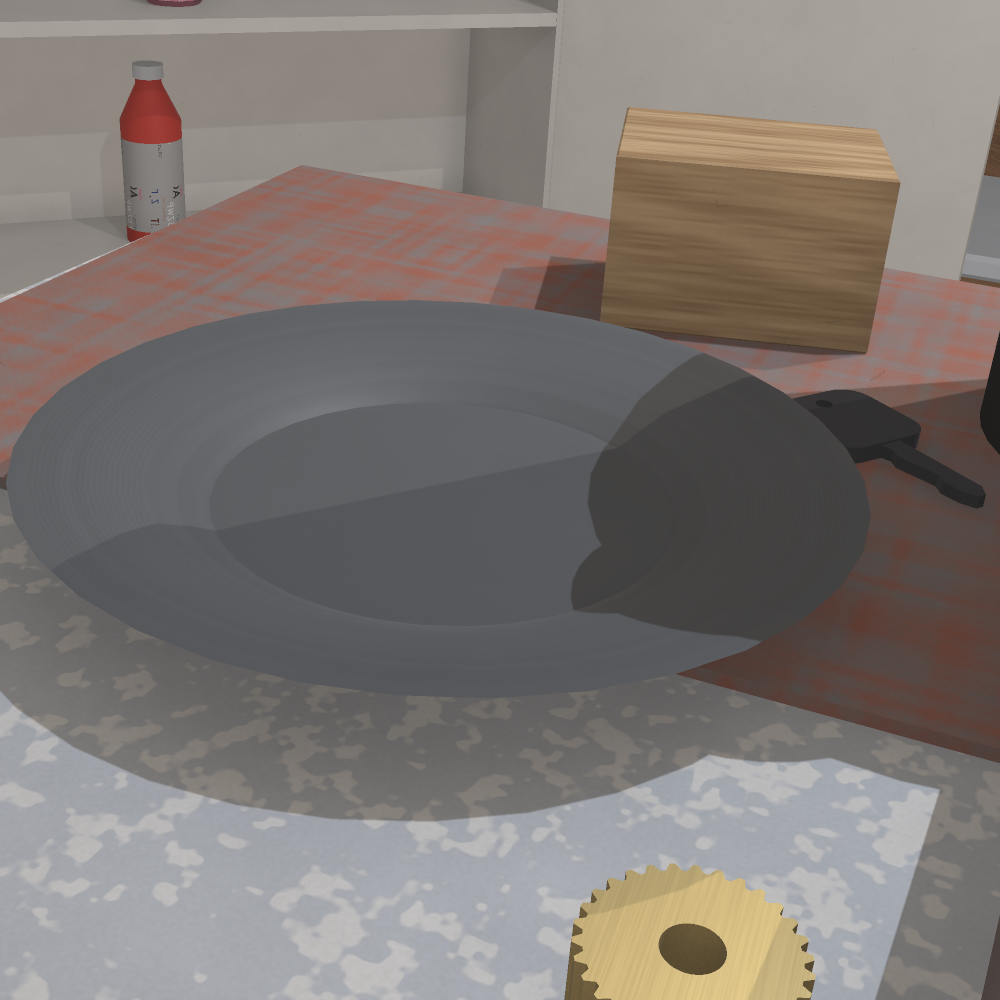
Based on this photo, what's the distance between the surface at (81, 857) and the key @ (886, 440)? In cm, please.
18.8

What's the camera's distance to the plate @ (438, 498)? In cm, please.
26.5

Estimate the true distance between the plate @ (438, 498) and the surface at (216, 417). In cm, please.
5.0

